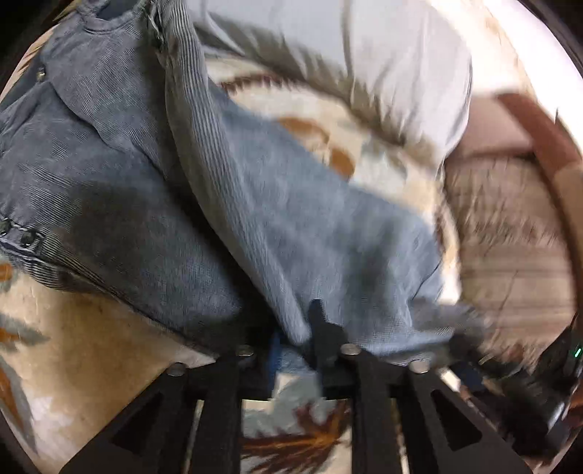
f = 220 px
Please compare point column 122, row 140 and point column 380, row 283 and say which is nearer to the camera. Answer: Should be point column 122, row 140.
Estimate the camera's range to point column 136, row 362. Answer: Around 9 cm.
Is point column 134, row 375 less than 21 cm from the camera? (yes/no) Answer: yes
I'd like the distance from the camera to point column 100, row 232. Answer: Its depth is about 9 cm.
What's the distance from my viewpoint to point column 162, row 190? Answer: The camera is 11 cm from point column 162, row 190.
